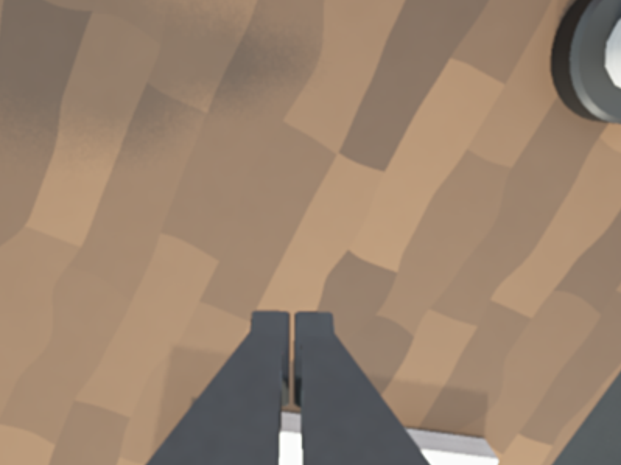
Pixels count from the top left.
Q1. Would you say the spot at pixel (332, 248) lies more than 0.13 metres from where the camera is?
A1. Yep.

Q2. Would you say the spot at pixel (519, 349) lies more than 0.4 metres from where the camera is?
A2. Nope.

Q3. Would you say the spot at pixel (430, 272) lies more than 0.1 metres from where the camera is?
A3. Yep.

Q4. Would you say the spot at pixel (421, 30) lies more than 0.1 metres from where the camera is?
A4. Yep.

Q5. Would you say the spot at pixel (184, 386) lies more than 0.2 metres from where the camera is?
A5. Yep.

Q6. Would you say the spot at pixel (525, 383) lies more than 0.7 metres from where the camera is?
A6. Nope.

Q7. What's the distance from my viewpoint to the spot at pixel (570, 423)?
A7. 0.378 metres.

